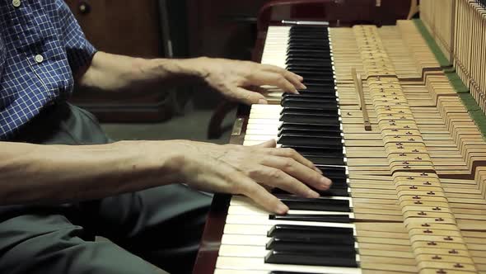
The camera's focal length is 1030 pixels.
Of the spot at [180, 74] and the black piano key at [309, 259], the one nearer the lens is the black piano key at [309, 259].
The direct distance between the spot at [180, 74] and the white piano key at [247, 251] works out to 0.52 metres.
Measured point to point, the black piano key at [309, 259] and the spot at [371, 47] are 0.59 metres apart.
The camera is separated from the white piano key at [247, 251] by 1.08 metres.
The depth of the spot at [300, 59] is 1.55 metres.
